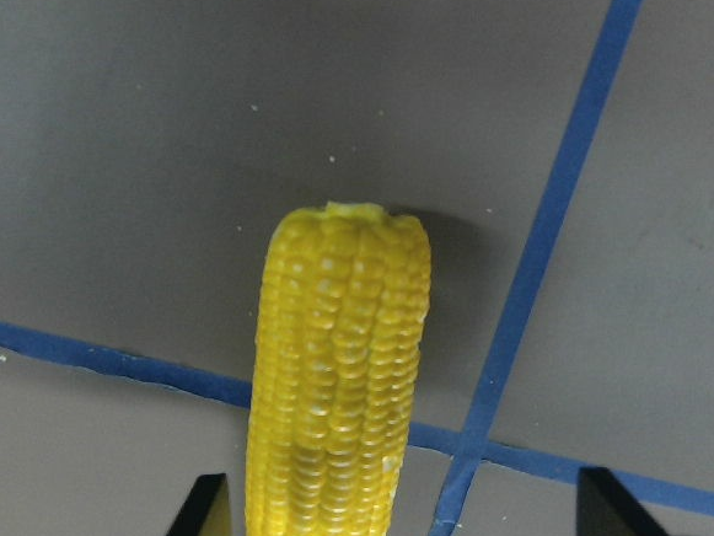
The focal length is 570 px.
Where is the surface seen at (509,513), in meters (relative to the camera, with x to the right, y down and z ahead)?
(0.059, 0.095, 0.218)

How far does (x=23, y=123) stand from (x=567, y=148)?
0.179 m

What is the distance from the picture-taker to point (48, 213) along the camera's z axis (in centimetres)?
19.0

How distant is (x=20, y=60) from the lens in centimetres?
18.1

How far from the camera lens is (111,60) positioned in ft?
0.598

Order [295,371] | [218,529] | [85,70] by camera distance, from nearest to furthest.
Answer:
1. [218,529]
2. [295,371]
3. [85,70]

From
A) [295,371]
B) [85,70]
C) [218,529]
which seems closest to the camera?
[218,529]

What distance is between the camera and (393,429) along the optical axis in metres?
0.167

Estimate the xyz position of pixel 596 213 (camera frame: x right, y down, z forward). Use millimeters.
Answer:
(83, -19, 198)

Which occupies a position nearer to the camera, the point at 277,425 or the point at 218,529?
the point at 218,529

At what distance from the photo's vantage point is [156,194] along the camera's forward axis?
0.624ft

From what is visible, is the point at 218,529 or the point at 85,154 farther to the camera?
the point at 85,154

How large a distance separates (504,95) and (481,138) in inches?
0.61

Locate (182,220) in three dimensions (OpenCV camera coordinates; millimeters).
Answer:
(-59, -16, 192)

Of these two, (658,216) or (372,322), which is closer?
(372,322)

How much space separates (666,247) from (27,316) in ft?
0.736

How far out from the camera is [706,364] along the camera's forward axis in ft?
0.691

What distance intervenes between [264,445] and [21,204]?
0.114 metres

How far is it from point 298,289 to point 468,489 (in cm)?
11.7

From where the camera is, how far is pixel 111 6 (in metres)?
0.179

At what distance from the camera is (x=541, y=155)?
0.193 meters

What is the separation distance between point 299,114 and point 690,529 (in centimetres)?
21.8

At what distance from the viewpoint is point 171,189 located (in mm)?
190
